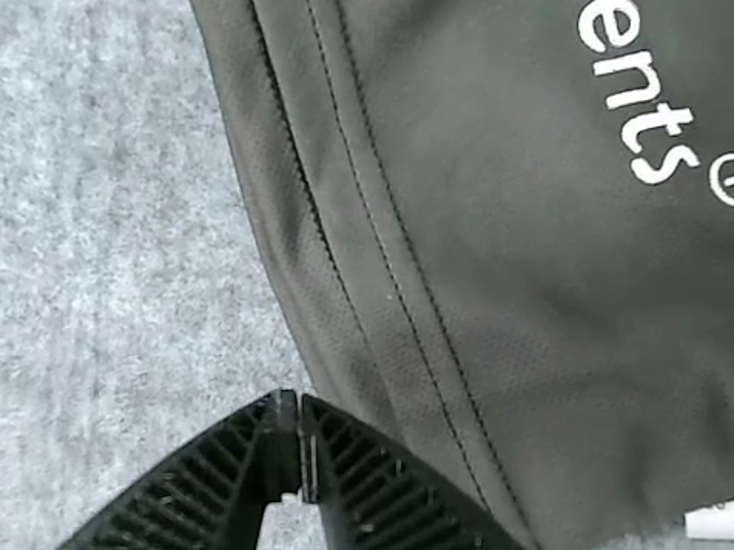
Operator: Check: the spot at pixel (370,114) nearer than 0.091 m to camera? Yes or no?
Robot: No
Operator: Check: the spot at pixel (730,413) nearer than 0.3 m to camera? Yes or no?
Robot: Yes
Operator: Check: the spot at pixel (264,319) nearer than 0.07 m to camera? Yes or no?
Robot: No
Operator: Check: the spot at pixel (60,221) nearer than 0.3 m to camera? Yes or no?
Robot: Yes
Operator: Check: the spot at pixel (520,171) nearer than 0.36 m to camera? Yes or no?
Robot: Yes
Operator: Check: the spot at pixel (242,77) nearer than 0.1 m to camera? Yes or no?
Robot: No
